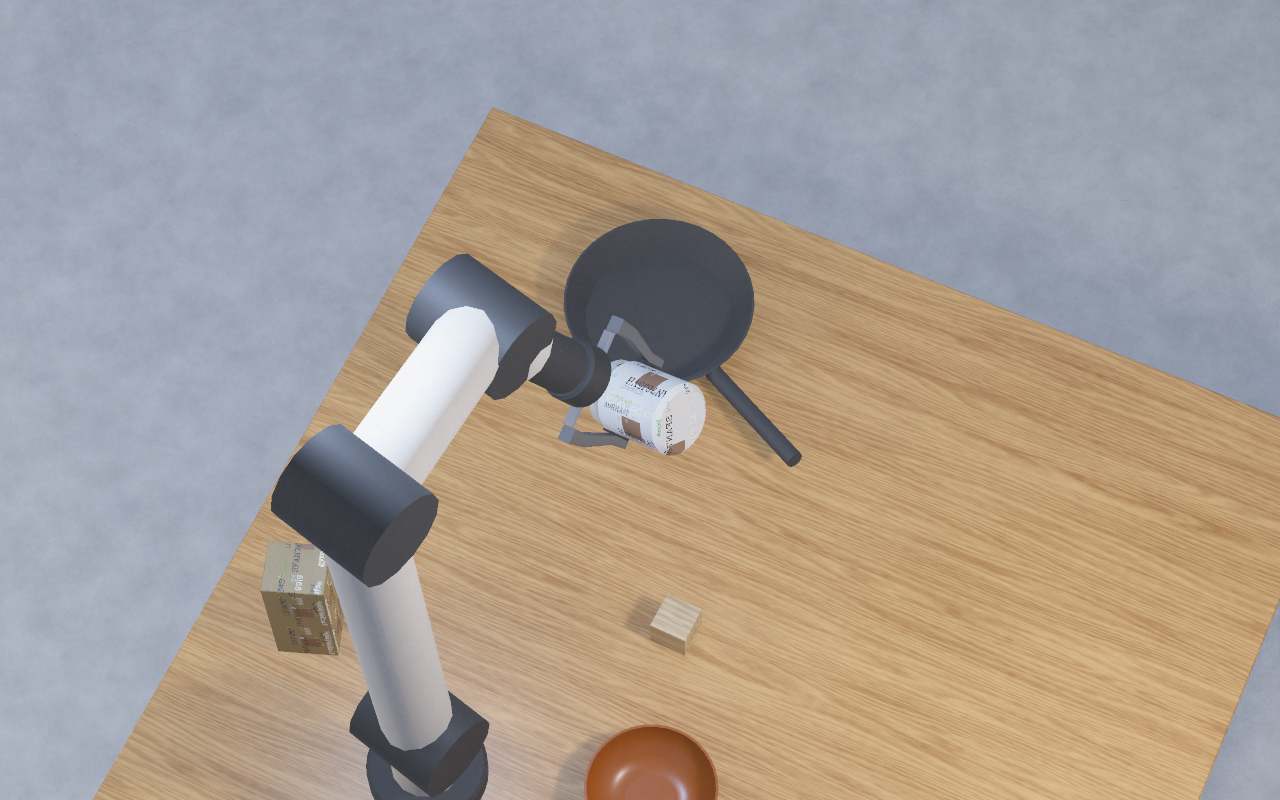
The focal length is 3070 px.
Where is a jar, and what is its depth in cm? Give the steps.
Position in the image: (651, 407)
Edges: (607, 388), (701, 429)
Size in pixels = √((701 - 607)² + (429 - 388)²) = 103 px
Physical size ≈ 11.4 cm
Depth = focal length × physical size / size in pixels = 3070 × 11.4 / 103 = 339.8 cm
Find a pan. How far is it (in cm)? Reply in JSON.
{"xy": [671, 306], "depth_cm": 389.7}
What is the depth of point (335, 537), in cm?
286.9
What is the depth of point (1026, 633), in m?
3.691
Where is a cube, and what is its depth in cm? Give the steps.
Position in the image: (676, 624)
Edges: (665, 646), (687, 602)
Size in pixels = √((687 - 665)² + (646 - 602)²) = 49 px
Physical size ≈ 5.9 cm
Depth = focal length × physical size / size in pixels = 3070 × 5.9 / 49 = 369.7 cm
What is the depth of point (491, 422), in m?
3.828
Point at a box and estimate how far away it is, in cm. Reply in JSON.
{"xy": [301, 599], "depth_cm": 354.0}
